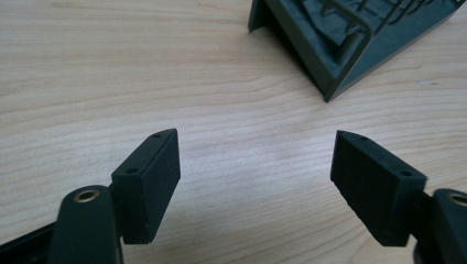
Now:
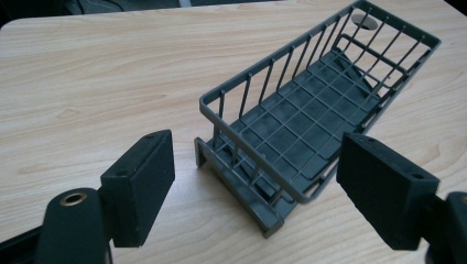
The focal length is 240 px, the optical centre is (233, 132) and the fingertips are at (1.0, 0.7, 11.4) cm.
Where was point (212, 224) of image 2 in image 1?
[264, 80]
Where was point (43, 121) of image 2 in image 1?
out of view
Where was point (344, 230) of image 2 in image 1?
[417, 111]
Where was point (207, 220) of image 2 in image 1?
[259, 76]
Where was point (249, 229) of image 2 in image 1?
[307, 91]
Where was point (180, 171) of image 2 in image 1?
[225, 32]
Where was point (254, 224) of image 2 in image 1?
[314, 88]
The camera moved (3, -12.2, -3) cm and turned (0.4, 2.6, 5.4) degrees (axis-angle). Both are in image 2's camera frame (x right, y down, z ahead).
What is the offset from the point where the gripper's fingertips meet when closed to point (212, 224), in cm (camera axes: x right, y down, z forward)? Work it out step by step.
Match in image 1: (264, 80)
Lens distortion: small
Without the rotation = (264, 80) rotated by (-0.4, -2.6, -5.4) degrees = (248, 80)
Parallax in y = 80 - 224 = -144 px
Pixels from centre = 80 - 132 = -52 px
Depth = (focal length · move down - pixels from centre · move ahead) / parallax = (240 · (-12.2) - (-52) · (-3)) / (-144) = (-2928 - 156) / (-144) = -3084 / (-144) = 21.4 cm
Right of the camera ≈ -2.0 cm
Down from the camera ≈ 8.4 cm
From the fingertips = (right, down, depth) - fingertips = (-2.0, 8.4, 21.4) - (1.0, 0.7, 11.4) = (-3.0, 7.7, 10.0) cm
Between the fingers? no
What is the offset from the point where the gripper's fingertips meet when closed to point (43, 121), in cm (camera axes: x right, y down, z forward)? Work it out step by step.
Match in image 1: out of view, so can't triangulate
Depth by eye ≈ 24.5 cm
Right of the camera ≈ -19.7 cm
Down from the camera ≈ -1.1 cm
From the fingertips = (right, down, depth) - fingertips = (-19.7, -1.1, 24.5) - (1.0, 0.7, 11.4) = (-20.7, -1.8, 13.1) cm
Between the fingers? no
